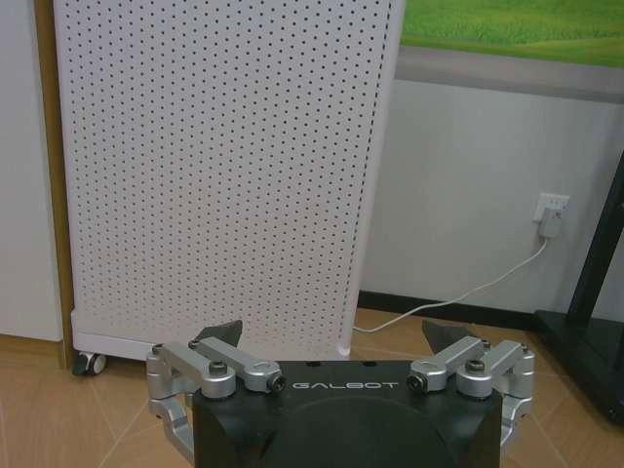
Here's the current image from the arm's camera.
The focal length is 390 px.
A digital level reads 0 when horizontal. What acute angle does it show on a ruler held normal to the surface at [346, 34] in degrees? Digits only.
1

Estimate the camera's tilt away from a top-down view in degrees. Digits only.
73

